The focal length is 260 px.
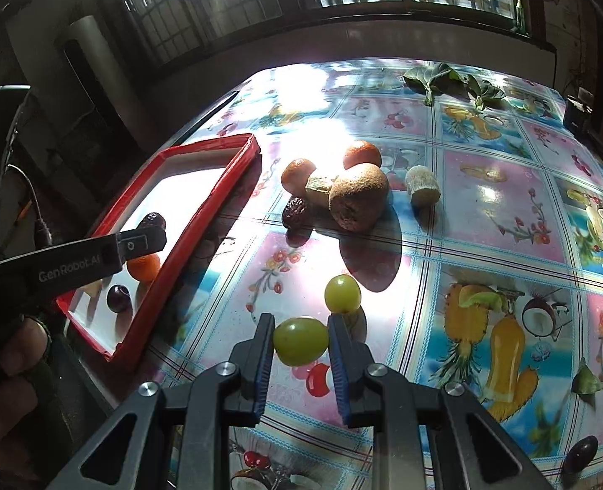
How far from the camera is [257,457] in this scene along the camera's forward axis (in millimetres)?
114

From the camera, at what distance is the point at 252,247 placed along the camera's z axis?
22.2 centimetres

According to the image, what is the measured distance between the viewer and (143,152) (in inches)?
62.57

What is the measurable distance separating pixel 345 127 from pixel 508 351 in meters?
0.307

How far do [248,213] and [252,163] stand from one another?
9.4 centimetres

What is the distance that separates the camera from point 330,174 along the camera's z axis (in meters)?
0.212

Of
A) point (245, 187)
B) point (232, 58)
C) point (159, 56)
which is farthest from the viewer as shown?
point (159, 56)

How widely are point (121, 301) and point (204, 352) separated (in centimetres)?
10.8

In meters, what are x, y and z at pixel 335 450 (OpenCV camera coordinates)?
(0.020, 0.115, 0.110)

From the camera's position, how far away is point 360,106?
0.347m

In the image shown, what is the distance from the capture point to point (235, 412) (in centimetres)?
6.1

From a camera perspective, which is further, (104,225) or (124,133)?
(124,133)

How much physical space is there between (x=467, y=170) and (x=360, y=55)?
1.218 meters

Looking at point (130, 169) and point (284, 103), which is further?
point (130, 169)

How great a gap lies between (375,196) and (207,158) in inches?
10.79

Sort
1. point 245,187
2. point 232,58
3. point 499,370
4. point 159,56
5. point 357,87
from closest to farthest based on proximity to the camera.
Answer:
point 499,370
point 245,187
point 357,87
point 232,58
point 159,56

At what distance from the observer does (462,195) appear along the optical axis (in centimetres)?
19.9

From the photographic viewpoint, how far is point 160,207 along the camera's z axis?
0.310 meters

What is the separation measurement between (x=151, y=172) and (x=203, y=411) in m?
0.417

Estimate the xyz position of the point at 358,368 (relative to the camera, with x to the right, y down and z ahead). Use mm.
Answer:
(19, 41, 77)

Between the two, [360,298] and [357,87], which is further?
[357,87]

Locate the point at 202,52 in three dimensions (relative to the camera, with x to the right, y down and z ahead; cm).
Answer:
(-63.9, -127.2, 124.8)

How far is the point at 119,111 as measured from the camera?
1316 mm
